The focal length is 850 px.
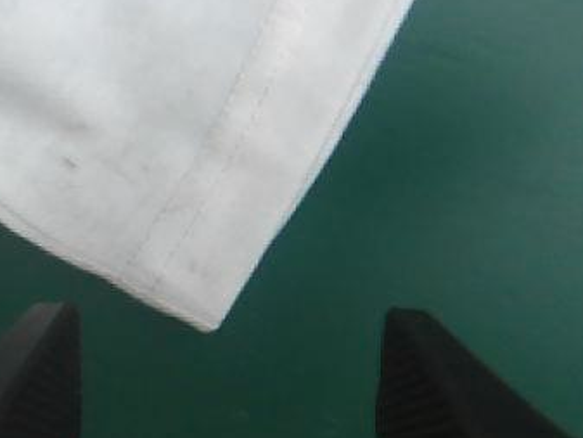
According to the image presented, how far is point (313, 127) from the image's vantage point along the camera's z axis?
166mm

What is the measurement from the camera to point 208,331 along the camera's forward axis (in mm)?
182

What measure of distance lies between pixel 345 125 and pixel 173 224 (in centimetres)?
4.0

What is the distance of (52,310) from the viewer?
114 millimetres

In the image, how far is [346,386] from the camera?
186 mm

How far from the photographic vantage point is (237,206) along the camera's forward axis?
0.563ft

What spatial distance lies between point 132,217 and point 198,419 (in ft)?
0.159

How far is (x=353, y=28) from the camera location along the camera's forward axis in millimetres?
159

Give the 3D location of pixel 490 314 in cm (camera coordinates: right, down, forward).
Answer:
(4.0, 1.9, 17.9)

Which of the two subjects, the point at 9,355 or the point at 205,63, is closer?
the point at 9,355

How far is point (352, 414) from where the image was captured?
0.188 meters

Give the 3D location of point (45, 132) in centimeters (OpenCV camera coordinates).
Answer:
(-4.9, -1.7, 16.7)

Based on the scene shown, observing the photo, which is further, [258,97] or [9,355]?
[258,97]

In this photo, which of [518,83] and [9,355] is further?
[518,83]

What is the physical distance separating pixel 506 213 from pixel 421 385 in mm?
75

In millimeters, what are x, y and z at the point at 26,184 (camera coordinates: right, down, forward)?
(-54, -7, 171)

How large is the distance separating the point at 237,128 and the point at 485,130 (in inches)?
1.85

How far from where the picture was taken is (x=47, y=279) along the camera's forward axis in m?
0.180

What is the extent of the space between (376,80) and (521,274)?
0.049 m

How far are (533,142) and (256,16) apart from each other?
0.058 m

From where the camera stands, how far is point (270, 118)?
16.5 centimetres
